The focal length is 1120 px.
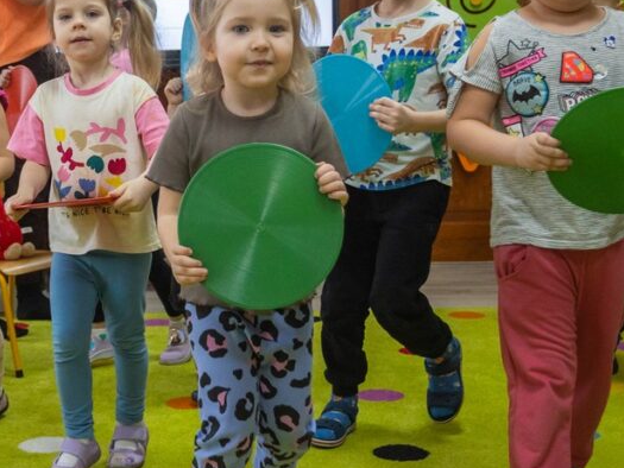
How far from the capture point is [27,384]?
2.88 m

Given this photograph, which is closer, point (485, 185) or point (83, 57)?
point (83, 57)

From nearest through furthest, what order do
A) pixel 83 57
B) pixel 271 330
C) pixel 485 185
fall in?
pixel 271 330, pixel 83 57, pixel 485 185

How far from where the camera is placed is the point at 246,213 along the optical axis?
1559 millimetres

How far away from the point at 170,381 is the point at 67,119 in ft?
3.21

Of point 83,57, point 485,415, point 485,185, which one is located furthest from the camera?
point 485,185

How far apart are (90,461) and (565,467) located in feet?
3.03

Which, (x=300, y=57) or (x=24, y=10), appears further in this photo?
(x=24, y=10)

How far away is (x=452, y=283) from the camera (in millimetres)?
4280

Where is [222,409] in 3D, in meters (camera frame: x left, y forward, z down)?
(0.13, 1.64, 0.26)

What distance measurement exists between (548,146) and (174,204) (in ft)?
1.81

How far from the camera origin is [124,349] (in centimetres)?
218

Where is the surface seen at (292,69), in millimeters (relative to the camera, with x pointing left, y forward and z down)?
(29, 1693, -251)

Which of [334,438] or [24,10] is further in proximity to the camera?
[24,10]

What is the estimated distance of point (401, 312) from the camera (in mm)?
2262

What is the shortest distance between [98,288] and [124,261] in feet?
0.27

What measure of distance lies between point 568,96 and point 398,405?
1128mm

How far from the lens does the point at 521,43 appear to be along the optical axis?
1.77 metres

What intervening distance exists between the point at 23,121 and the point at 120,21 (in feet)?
0.94

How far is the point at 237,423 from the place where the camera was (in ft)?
5.39

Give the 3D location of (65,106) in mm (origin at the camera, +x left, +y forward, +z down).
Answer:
(478, 2141, -248)

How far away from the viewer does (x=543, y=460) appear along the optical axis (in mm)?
1735

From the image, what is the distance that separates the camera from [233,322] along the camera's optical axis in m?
1.64
